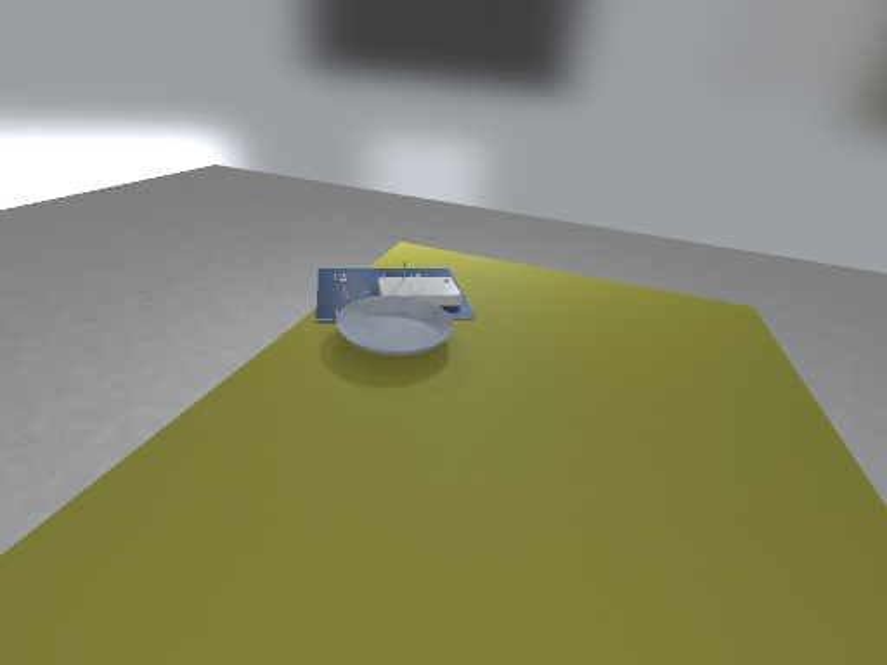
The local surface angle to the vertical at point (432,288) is 88 degrees.
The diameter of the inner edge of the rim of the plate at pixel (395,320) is 0.260 m.
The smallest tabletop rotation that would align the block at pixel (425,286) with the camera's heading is 74 degrees.
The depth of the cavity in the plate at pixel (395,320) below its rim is 0.031 m.
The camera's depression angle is 29 degrees.
